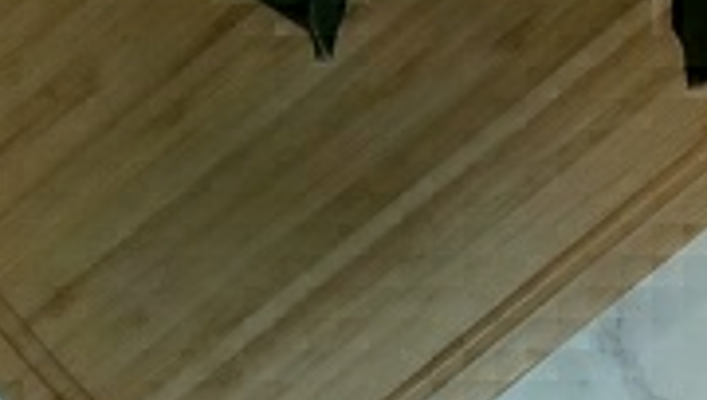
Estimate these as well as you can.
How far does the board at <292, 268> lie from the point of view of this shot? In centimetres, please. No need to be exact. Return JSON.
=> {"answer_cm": 44}
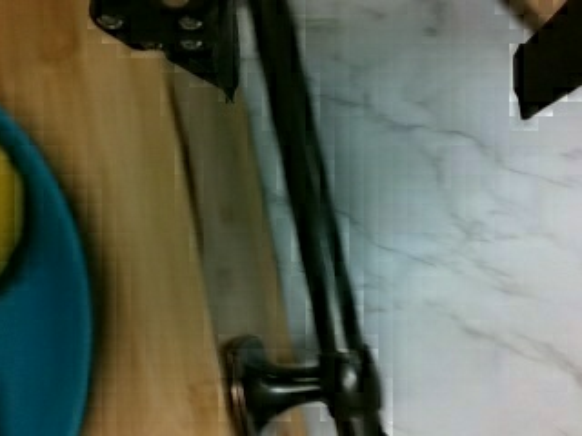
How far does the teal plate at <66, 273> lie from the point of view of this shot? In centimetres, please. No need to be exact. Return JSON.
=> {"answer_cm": 23}
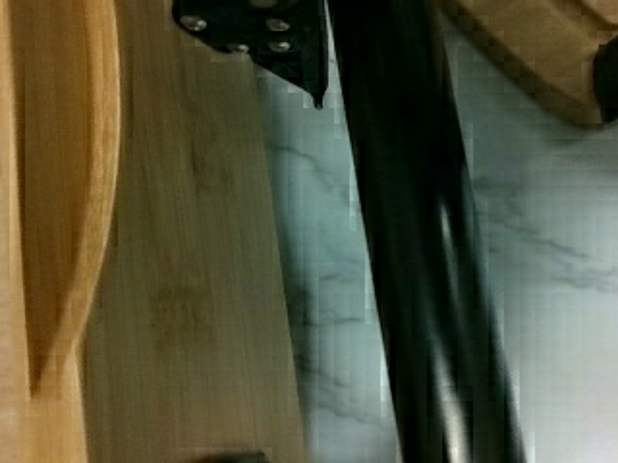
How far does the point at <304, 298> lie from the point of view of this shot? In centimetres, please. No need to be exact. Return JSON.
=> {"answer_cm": 21}
